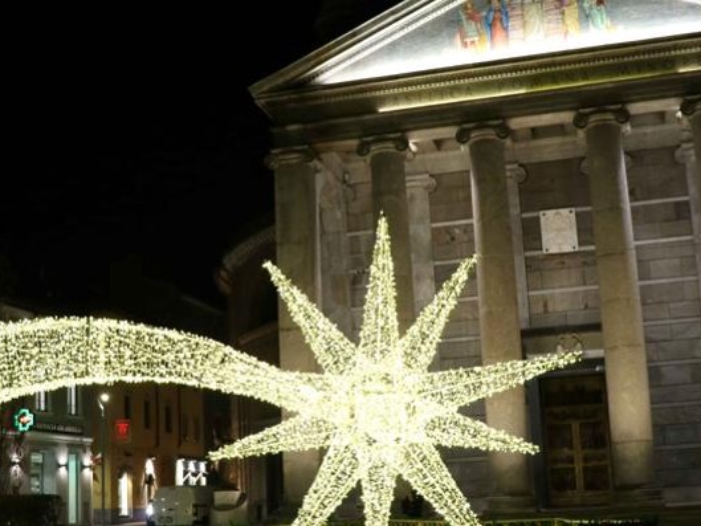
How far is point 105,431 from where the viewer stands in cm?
5176

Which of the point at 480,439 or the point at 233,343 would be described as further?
the point at 233,343

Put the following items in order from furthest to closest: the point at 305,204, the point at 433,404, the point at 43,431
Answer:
the point at 43,431, the point at 305,204, the point at 433,404

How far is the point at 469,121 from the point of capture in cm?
2967

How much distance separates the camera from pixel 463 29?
98.6 ft

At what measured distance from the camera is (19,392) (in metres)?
18.2

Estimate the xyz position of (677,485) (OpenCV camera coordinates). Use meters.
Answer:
(8.37, 5.70, 30.48)

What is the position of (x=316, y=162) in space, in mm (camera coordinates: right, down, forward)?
(-909, -2649, 30926)

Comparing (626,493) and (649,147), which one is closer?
(626,493)

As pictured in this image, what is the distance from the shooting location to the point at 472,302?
33.2 metres

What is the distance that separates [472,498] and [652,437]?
5.02 metres

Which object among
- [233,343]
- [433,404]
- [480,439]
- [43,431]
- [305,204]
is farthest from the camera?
[233,343]

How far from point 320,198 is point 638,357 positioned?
9838 millimetres

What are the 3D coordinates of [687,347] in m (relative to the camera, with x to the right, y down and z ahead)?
(8.94, 2.25, 31.65)

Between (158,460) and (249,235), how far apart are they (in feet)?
52.7

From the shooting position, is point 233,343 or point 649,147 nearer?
point 649,147

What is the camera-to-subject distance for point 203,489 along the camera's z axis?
34.8m

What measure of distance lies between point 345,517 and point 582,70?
12253mm

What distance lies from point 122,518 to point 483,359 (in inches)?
1172

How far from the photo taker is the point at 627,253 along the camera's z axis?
28223 millimetres

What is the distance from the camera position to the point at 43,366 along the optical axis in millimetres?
18723

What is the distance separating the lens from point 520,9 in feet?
97.8

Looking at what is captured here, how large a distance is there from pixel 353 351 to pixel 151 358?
11.2 feet
